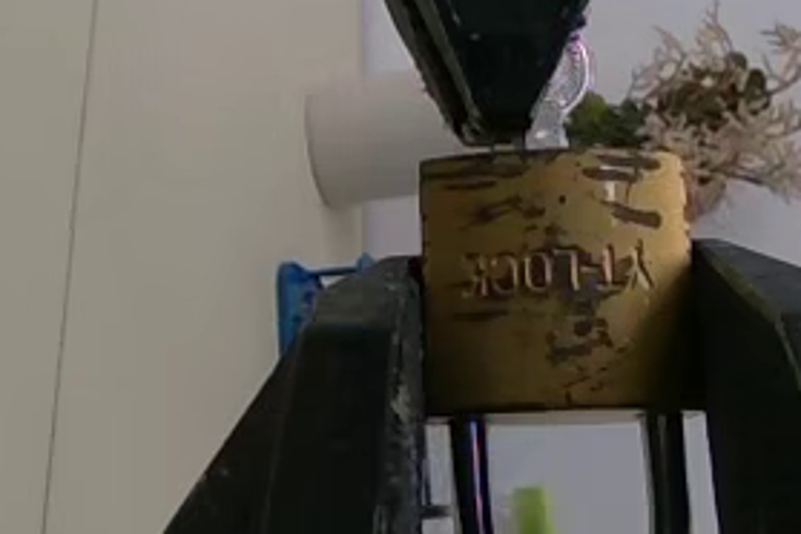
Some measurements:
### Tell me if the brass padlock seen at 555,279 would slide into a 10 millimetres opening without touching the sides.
no

